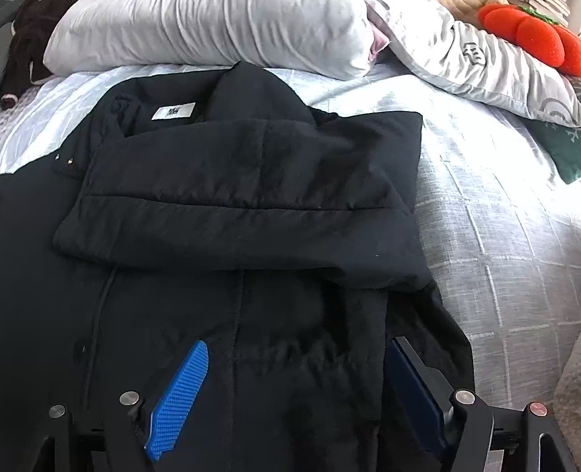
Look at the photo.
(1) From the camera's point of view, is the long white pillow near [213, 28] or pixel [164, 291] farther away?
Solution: the long white pillow near [213, 28]
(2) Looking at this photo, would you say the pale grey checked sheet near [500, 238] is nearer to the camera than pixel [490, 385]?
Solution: no
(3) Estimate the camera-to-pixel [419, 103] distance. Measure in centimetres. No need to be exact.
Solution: 39cm
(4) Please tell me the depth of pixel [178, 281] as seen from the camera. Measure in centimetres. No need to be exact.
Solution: 21cm
